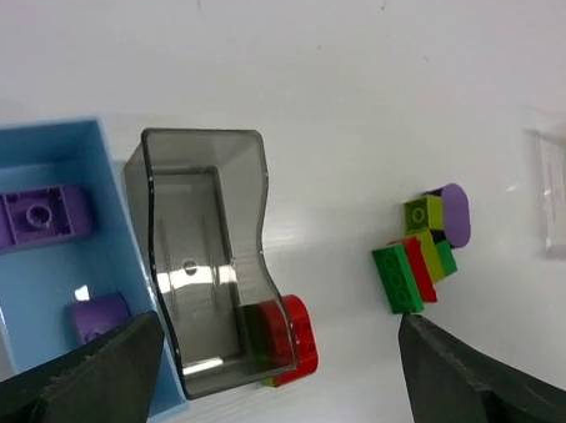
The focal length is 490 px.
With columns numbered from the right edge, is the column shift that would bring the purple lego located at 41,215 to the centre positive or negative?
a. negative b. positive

a. negative

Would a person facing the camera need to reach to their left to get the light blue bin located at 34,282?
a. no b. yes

a. no

